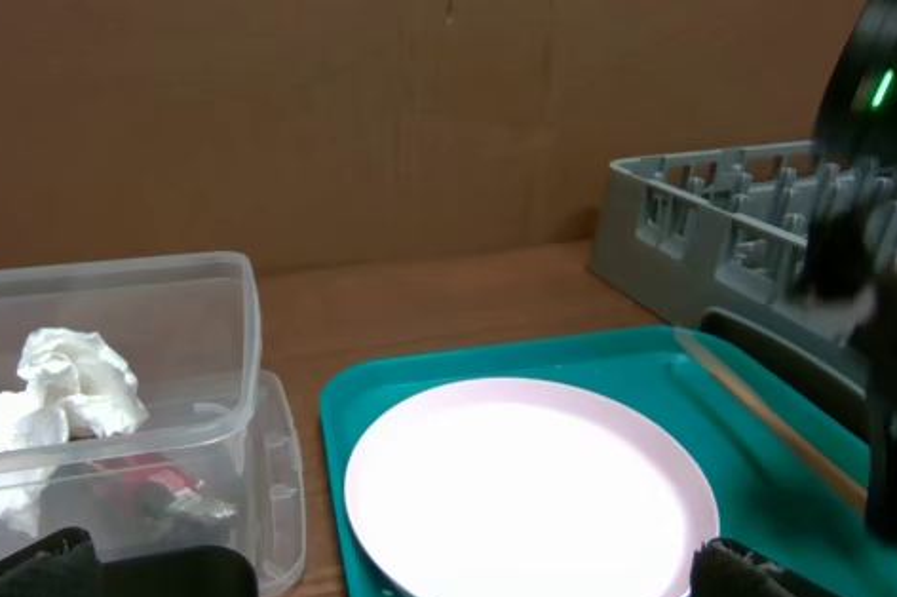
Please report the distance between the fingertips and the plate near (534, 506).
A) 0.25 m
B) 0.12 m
A
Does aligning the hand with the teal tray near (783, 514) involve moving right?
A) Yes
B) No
A
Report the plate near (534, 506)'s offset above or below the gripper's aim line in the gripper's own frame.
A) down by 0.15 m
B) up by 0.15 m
A
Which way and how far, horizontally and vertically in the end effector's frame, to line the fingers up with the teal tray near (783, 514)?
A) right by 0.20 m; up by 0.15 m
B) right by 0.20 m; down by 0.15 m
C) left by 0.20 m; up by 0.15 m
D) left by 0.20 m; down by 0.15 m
B
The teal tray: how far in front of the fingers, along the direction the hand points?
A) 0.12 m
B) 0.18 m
B
